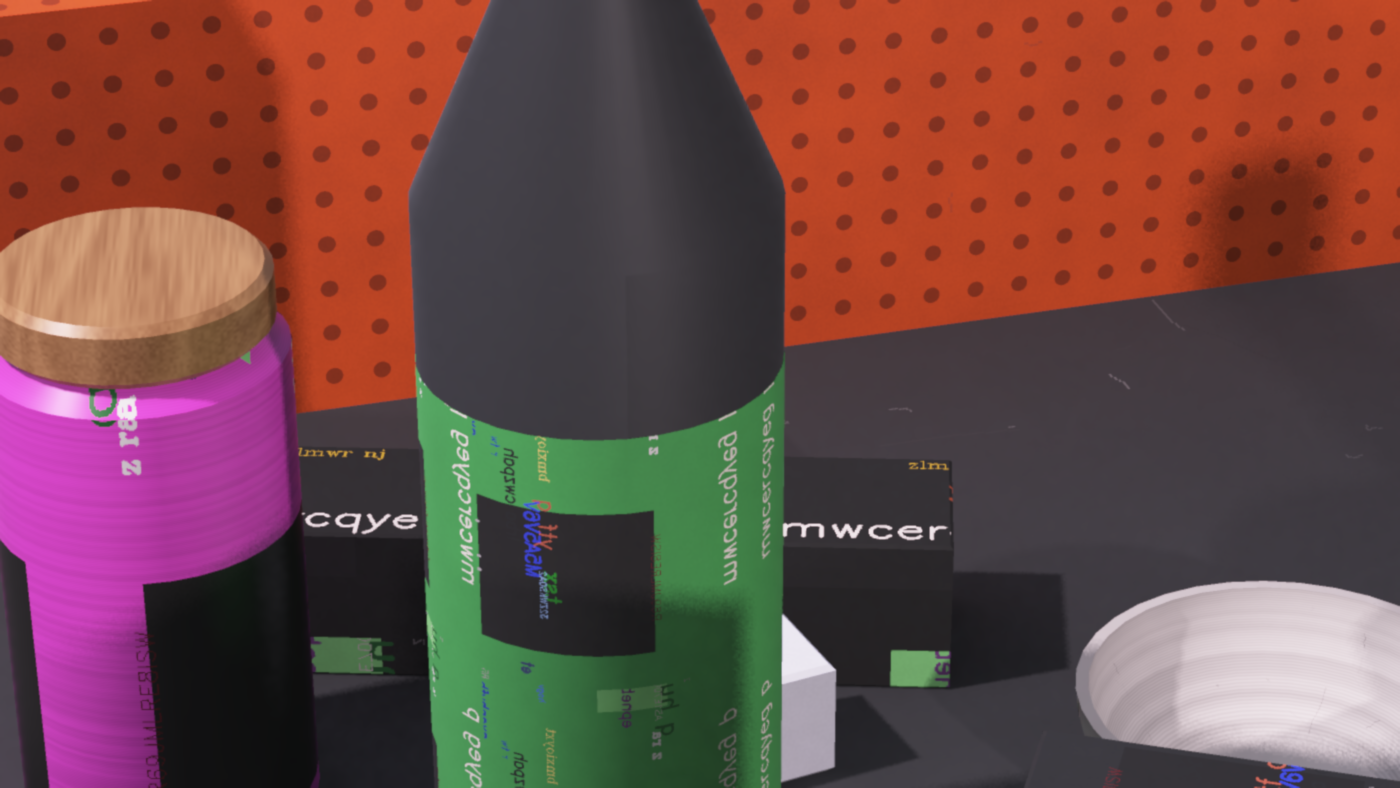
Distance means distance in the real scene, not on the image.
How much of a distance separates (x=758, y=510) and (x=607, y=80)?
10.1cm

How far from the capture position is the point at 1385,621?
2.867 feet

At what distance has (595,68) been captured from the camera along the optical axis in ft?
2.261

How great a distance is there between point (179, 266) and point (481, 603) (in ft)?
0.373

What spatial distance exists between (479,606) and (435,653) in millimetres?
28

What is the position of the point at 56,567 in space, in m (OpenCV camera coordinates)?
(-0.142, 0.038, 0.794)

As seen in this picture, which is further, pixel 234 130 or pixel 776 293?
pixel 234 130

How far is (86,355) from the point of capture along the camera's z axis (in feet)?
2.520

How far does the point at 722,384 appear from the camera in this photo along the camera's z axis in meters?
0.714

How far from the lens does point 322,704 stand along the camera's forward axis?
35.45 inches

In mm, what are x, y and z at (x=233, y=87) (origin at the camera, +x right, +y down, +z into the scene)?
(-127, -84, 983)

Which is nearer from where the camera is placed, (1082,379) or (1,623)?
(1,623)

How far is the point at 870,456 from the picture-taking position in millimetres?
1011

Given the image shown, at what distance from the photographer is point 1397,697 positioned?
87.2 cm

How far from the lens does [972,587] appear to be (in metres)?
0.949

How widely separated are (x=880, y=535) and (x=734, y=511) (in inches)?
6.49

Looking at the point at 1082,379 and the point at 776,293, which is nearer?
the point at 776,293
